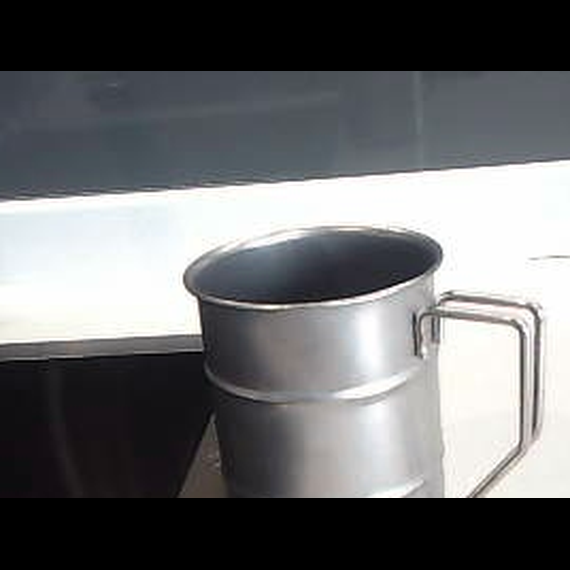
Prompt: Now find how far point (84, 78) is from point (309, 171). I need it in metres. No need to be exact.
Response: 0.15

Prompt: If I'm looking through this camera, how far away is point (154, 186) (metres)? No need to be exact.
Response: 0.63

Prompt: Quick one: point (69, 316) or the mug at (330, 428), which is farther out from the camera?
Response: point (69, 316)

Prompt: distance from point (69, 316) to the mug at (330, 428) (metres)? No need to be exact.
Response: 0.35

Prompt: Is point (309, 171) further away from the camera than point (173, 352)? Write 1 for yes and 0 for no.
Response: 1

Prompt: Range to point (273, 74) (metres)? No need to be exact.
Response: 0.60

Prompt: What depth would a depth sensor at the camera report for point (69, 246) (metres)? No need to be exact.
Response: 0.63

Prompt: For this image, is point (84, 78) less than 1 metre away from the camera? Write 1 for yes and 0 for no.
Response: 1

